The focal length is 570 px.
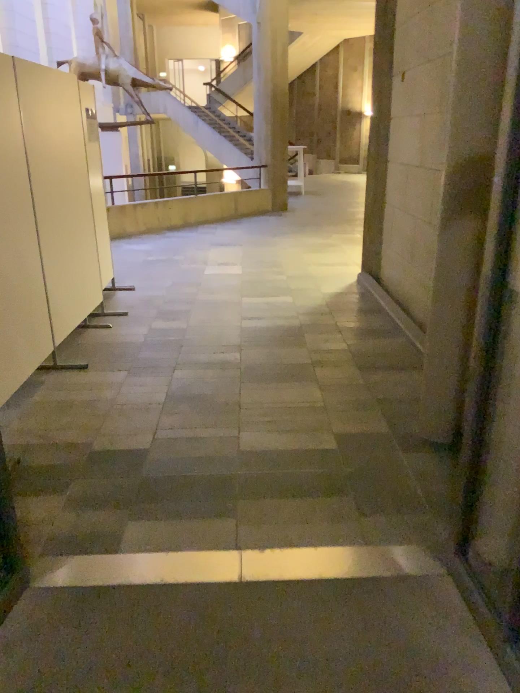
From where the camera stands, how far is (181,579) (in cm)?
205

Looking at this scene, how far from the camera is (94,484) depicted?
2600 mm

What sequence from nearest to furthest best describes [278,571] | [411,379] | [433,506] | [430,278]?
1. [278,571]
2. [433,506]
3. [430,278]
4. [411,379]

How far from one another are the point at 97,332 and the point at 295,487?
2.58 meters

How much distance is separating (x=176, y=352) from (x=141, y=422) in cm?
107

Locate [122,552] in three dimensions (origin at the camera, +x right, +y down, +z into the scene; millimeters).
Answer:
(-520, 809, 2180)

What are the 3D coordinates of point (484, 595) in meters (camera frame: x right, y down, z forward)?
(0.76, 0.86, 1.92)

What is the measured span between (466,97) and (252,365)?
212 cm

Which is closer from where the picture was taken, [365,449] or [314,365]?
[365,449]

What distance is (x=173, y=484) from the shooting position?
8.54ft

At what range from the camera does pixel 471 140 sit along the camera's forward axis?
249 centimetres

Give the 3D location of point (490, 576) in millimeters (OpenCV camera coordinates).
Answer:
(802, 824, 1993)

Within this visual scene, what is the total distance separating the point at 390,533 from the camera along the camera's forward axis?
7.40 ft

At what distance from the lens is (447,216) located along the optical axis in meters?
2.59

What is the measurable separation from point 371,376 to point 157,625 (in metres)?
2.24

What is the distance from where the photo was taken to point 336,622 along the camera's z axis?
1.86 metres

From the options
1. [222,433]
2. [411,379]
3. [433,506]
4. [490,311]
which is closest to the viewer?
[490,311]

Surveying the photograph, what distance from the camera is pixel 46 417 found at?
10.6 ft

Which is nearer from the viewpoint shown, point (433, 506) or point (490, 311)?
point (490, 311)

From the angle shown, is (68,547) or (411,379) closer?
(68,547)

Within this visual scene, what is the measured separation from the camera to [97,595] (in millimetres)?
1978

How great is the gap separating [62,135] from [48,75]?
406 millimetres

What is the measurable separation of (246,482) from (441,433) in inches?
40.9
